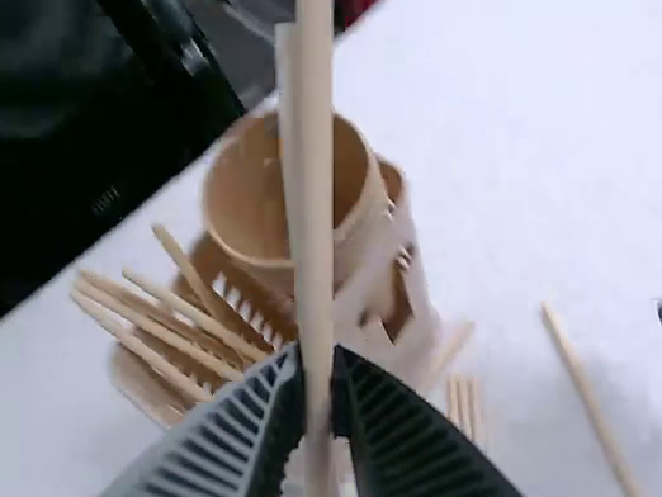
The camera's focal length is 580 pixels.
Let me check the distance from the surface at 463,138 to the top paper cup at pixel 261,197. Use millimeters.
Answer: It's about 196 millimeters.
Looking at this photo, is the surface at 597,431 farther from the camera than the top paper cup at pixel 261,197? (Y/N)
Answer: Y
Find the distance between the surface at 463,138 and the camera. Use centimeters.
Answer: 41.0 centimeters.
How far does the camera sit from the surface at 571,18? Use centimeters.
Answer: The depth is 42.9 centimeters.
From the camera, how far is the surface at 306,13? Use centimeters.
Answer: Roughly 10.9 centimeters from the viewpoint.
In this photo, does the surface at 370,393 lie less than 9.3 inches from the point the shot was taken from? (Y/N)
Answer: Y
